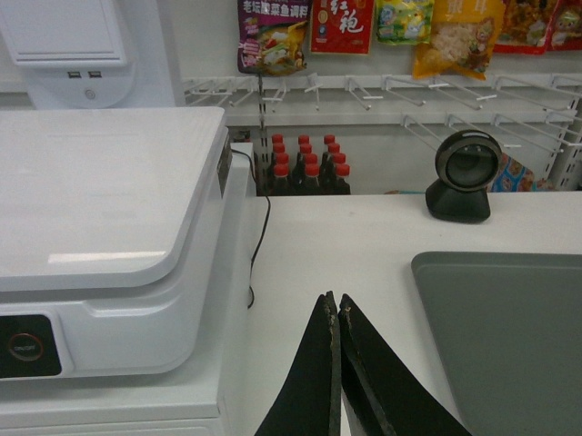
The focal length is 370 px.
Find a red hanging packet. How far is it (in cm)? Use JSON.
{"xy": [341, 26], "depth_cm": 87.2}
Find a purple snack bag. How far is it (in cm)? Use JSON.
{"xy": [271, 35], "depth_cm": 86.0}
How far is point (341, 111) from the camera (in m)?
1.02
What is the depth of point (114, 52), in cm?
42.1
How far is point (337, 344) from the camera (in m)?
0.08
